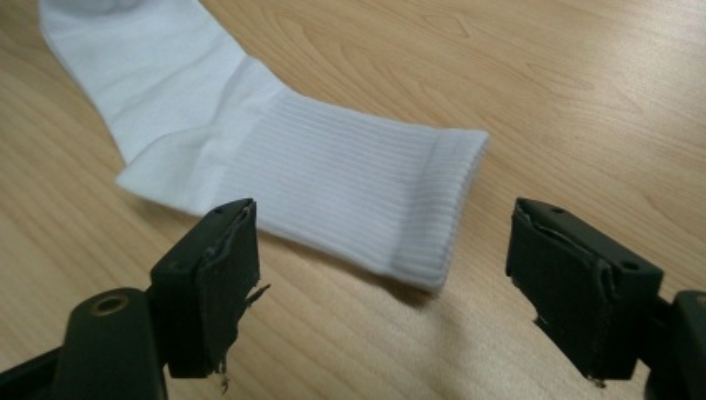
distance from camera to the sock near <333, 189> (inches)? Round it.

approximately 6 inches

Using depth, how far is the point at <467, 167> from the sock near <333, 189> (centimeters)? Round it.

approximately 5 centimeters

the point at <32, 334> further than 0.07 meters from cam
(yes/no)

yes

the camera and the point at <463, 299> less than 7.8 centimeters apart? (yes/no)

no

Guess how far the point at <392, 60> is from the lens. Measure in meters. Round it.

approximately 0.20 meters

